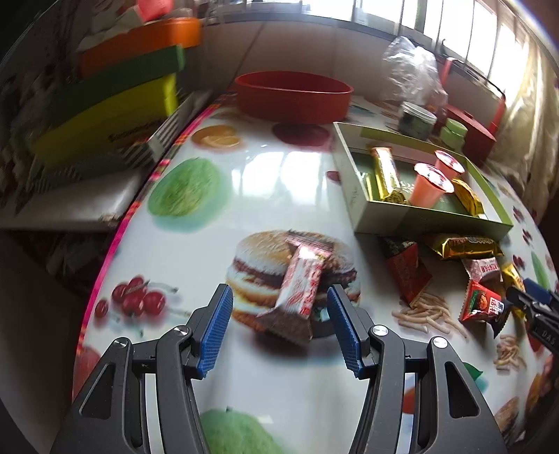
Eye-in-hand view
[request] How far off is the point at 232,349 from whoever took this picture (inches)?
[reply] That's 4.5 in.
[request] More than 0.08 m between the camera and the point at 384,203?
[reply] yes
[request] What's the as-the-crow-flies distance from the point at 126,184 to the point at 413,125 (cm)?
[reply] 46.2 cm or so.
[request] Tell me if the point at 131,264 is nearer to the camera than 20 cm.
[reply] yes
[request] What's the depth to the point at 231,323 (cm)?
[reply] 12.5 cm.
